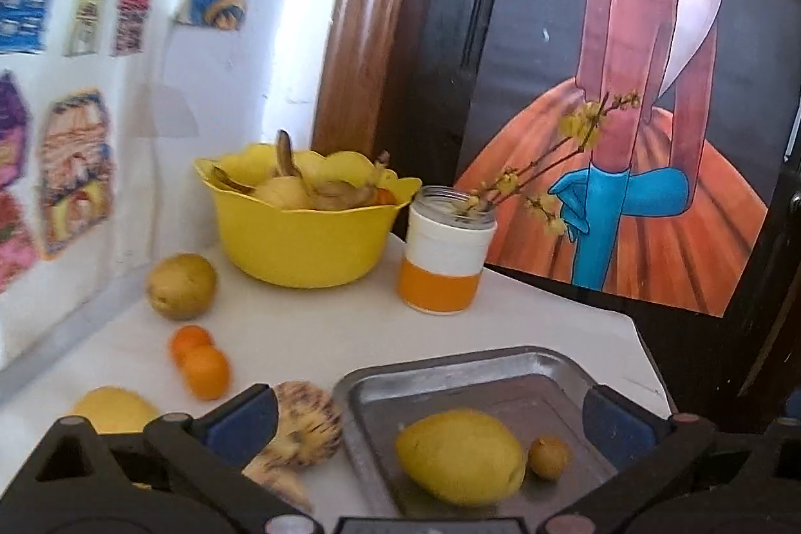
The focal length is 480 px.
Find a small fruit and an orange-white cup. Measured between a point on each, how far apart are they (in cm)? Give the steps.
Small fruit: pixel (206, 368), depth ≈ 27.3 cm
Orange-white cup: pixel (449, 241), depth ≈ 41.6 cm
Offset in the image plane ≈ 18.1 cm
Depth offset = 41.6 − 27.3 = 14.3 cm
Total distance = √(offset in the image plane² + depth offset²) = √(18.1² + 14.3²) = 23.1 cm
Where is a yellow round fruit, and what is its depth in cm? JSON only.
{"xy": [181, 284], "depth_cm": 33.1}
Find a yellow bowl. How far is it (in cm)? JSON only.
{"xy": [299, 249], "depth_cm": 38.7}
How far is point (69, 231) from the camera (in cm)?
25.0
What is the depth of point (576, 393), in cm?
35.6
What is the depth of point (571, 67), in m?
0.673
